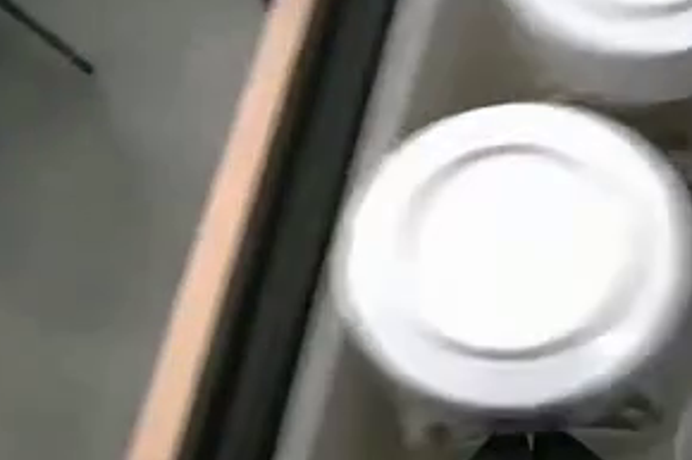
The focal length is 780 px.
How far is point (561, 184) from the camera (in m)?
0.099
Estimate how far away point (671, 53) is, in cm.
10.4
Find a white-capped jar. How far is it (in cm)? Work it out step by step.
Pixel: (514, 270)
Endpoints: (503, 107), (530, 427)
Size in the image = √((530 − 503)² + (427 − 107)²) = 321 px
Physical size ≈ 4.2 cm
Depth = focal length × physical size ÷ size in the image = 780 × 4.2 ÷ 321 = 10.2 cm
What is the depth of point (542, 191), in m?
0.099
